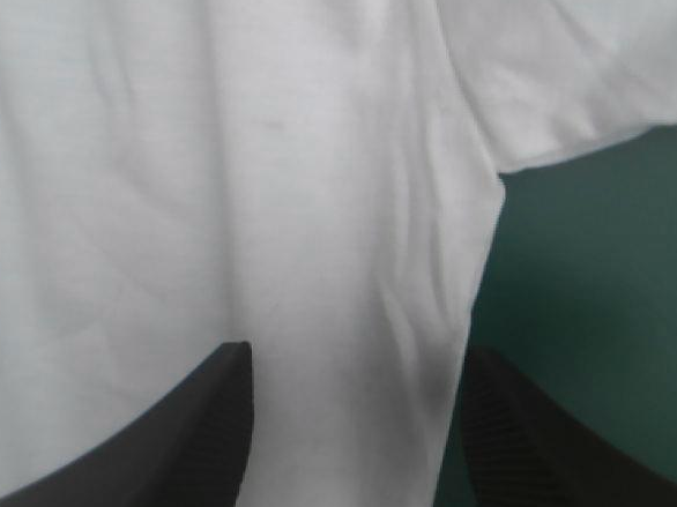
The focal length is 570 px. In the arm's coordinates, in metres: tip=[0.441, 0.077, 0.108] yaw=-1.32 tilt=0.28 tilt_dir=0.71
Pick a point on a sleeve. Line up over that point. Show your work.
Sleeve: at (568, 71)
Where the gripper would land: (367, 351)
Error right in the picture ≈ 0.045 m
Error up in the picture ≈ 0.069 m
Picture right, in the arm's axes = (cos(yaw), sin(yaw)) = (cos(-1.32), sin(-1.32)) = (0.248, -0.969)
Picture up, in the arm's axes = (-sin(yaw), cos(yaw)) = (0.969, 0.248)
Move = error right * picture right + error up * picture up = 0.045 * (0.248, -0.969) + 0.069 * (0.969, 0.248) = (0.078, -0.026) m
New position = tip + move = (0.441, 0.077) + (0.078, -0.026) = (0.519, 0.051) m
Distance to move = sqrt(0.078^2 + (-0.026)^2) = 0.082 m
Lined up already (within 0.02 m)? 0.082 >= 0.02, so no
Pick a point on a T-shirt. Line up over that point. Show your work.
T-shirt: at (263, 164)
Where the gripper would land: (367, 351)
Error right in the picture ≈ -0.027 m
Error up in the picture ≈ 0.046 m
Picture right, in the arm's axes = (cos(yaw), sin(yaw)) = (cos(-1.32), sin(-1.32)) = (0.248, -0.969)
Picture up, in the arm's axes = (-sin(yaw), cos(yaw)) = (0.969, 0.248)
Move = error right * picture right + error up * picture up = -0.027 * (0.248, -0.969) + 0.046 * (0.969, 0.248) = (0.038, 0.038) m
New position = tip + move = (0.441, 0.077) + (0.038, 0.038) = (0.479, 0.115) m
Distance to move = sqrt(0.038^2 + 0.038^2) = 0.054 m
Lined up already (within 0.02 m)? 0.054 >= 0.02, so no
